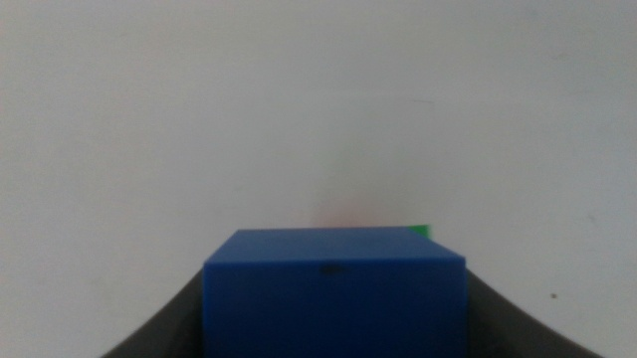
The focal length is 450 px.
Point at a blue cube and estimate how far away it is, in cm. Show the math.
Pixel: (319, 292)
Edge pixels: (203, 292), (466, 292)
Apparent size = 466 - 203 = 263 px
True size ≈ 5.6 cm
Depth = focal length * true size / apparent size = 450 * 5.6 / 263 = 9.6 cm
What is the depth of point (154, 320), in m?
0.088
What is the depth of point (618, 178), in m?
0.326
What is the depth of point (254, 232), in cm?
27.3
